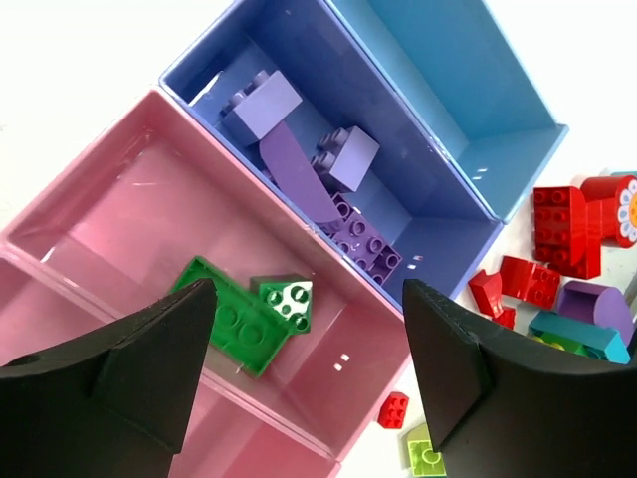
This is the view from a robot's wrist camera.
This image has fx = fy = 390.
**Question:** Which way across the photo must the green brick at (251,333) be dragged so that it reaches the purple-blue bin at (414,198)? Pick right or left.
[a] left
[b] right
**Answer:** b

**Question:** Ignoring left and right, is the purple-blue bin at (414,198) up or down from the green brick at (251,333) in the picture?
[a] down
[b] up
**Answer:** b

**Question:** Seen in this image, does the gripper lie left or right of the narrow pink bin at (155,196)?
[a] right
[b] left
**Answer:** a

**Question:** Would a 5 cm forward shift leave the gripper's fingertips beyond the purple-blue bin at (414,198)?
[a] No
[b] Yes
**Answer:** a

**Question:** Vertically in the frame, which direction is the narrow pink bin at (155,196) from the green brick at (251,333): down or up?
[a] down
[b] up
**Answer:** b

